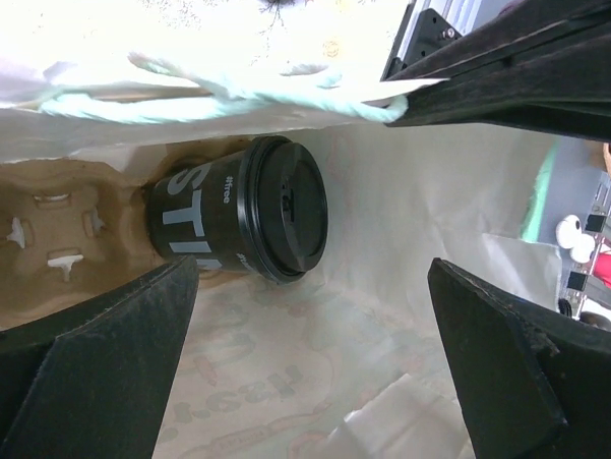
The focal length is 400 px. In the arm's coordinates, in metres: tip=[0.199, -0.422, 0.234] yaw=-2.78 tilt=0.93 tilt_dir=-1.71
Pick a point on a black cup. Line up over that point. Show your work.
Black cup: pixel (247, 212)
Where the gripper would land: (242, 241)
Gap right in the image ≈ 0.003 m
Gap up in the image ≈ 0.015 m
Image right, in the arm's axes = (cos(yaw), sin(yaw)) = (cos(-2.78), sin(-2.78)) = (-0.935, -0.354)
Image up, in the arm's axes = (-sin(yaw), cos(yaw)) = (0.354, -0.935)
Move = gap right × image right + gap up × image up = 0.003 × (-0.935, -0.354) + 0.015 × (0.354, -0.935) = (0.003, -0.015) m
Goal = tip + move = (0.199, -0.422) + (0.003, -0.015) = (0.202, -0.437) m
Length of the move = √(0.003² + (-0.015)²) = 0.015 m
Lined up before the move (within 0.02 m)? 0.015 < 0.02, so yes
